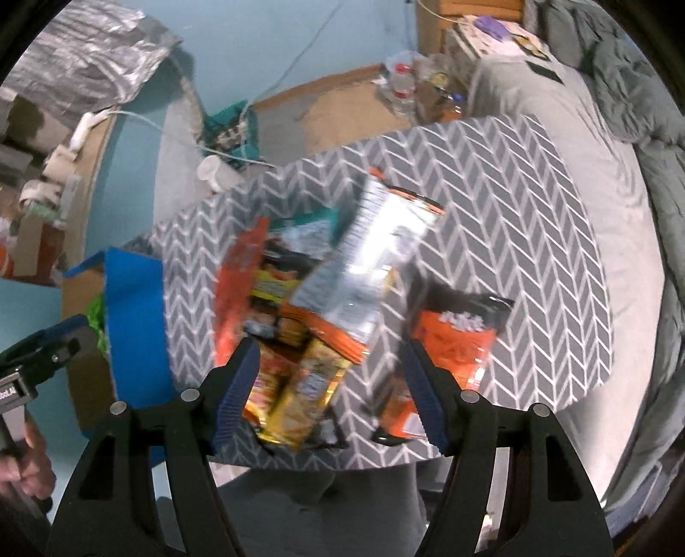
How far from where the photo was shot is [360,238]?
20.9 centimetres

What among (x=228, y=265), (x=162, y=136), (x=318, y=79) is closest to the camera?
(x=228, y=265)

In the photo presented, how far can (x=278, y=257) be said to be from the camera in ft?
0.830

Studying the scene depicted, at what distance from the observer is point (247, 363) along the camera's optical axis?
3.83 inches

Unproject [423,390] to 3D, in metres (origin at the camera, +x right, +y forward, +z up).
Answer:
(0.033, 0.084, -0.040)

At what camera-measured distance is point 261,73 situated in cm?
97.0

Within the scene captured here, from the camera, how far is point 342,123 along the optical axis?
3.634ft

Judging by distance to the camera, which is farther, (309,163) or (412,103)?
(412,103)

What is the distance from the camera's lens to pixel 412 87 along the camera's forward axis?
832 mm

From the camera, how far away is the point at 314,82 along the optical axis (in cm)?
111.2

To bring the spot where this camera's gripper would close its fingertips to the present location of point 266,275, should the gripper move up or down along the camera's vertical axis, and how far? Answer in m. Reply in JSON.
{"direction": "up", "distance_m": 0.039}

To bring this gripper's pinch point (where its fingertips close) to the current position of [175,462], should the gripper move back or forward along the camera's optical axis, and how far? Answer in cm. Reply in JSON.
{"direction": "back", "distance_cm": 8.4}

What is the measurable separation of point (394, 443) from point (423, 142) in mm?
325

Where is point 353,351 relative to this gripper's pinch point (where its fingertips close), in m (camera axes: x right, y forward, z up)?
(0.019, 0.094, -0.027)

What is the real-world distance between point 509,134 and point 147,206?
0.960m

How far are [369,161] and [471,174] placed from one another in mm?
120

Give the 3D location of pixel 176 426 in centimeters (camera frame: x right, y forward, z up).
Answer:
(-4.4, 5.7, -4.2)

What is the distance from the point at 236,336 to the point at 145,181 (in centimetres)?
81.9

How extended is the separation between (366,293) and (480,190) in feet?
0.585

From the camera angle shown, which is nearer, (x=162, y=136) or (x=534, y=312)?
(x=534, y=312)

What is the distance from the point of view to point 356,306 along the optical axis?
8.35 inches

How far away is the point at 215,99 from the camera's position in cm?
103.9

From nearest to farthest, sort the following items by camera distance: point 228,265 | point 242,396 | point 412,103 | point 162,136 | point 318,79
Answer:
1. point 242,396
2. point 228,265
3. point 162,136
4. point 412,103
5. point 318,79

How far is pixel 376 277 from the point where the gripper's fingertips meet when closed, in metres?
0.094

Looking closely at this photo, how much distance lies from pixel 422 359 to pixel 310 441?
215mm

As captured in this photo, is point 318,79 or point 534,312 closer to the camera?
point 534,312

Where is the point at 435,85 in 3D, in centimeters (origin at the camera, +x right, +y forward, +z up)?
(41.9, 78.7, 76.6)
